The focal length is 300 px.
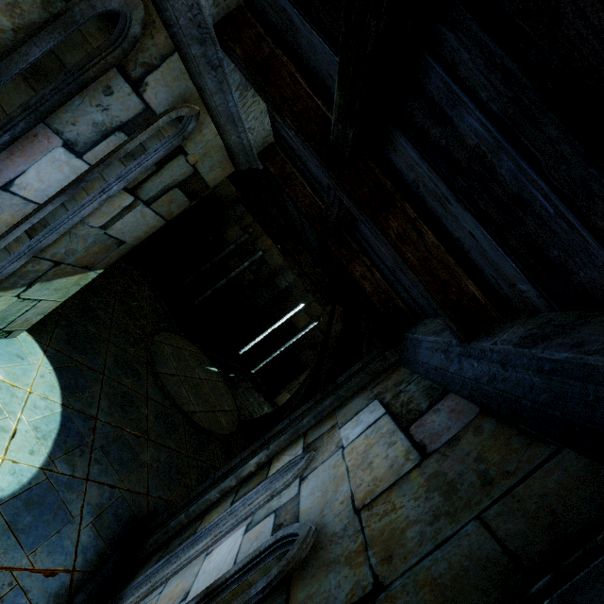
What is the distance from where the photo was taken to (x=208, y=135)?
3.31m

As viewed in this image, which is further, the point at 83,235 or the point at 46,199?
the point at 83,235

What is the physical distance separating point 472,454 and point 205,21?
10.4 feet

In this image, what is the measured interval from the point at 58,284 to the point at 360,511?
424 centimetres

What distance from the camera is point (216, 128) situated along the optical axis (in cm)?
330

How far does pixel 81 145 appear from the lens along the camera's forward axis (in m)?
2.50

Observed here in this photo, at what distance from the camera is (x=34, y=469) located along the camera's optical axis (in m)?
3.28

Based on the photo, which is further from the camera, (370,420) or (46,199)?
(46,199)

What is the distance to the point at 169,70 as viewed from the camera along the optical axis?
2.45 metres

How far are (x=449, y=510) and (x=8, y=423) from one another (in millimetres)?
4449

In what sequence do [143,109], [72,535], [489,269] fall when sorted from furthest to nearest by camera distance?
[72,535] → [143,109] → [489,269]

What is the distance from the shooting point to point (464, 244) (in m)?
1.85

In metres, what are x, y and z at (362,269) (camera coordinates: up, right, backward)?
(0.40, 0.74, -3.68)

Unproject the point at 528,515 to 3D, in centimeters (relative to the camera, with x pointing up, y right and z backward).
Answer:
(-68, 72, -96)

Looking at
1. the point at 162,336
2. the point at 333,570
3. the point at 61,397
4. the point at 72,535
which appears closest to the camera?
the point at 333,570

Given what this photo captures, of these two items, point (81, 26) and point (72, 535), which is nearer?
point (81, 26)

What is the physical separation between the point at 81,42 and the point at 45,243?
1.89 m

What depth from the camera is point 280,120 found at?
226cm

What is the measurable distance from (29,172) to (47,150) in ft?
0.80

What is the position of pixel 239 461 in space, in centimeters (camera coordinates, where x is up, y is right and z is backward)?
(-188, -74, -357)

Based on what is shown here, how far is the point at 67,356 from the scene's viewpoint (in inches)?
186

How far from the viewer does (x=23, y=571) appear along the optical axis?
105 inches

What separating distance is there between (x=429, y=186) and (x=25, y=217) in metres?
3.36
